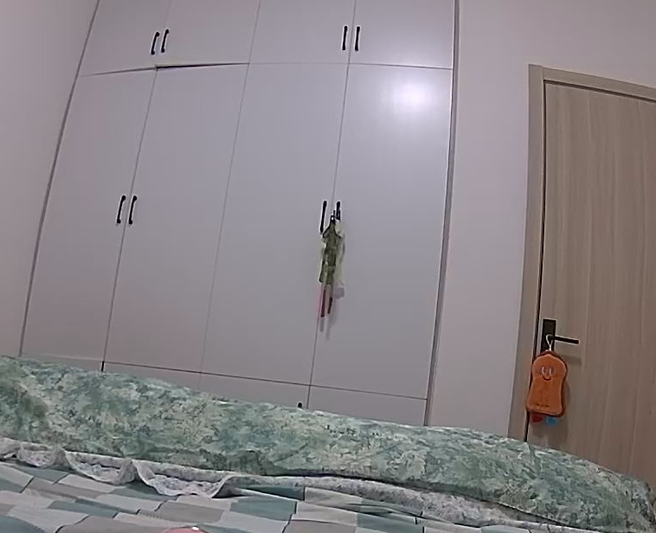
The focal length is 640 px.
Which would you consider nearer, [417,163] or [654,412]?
[654,412]

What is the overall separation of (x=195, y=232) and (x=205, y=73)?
759mm

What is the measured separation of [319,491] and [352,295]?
56.02 inches

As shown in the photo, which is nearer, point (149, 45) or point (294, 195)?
point (294, 195)

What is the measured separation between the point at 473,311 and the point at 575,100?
1.024 metres

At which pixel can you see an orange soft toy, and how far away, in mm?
(546, 388), 2212 mm

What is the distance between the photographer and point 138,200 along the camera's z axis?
268.2 cm

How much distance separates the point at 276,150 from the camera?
263.5 cm

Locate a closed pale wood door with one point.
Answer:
(635,308)

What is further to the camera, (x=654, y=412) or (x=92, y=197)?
(x=92, y=197)

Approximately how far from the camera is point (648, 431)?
85.01 inches

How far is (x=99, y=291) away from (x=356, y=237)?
1.098 m

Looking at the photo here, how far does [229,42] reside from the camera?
2.808m

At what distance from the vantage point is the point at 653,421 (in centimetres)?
216.6

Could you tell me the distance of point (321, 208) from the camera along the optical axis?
254.4 cm

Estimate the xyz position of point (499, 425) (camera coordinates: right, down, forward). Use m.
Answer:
(0.634, 0.562, 2.246)

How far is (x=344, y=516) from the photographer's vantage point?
94.2 centimetres

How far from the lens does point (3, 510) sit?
2.313ft

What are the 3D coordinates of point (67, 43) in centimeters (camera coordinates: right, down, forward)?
(-121.8, -113.7, 282.8)
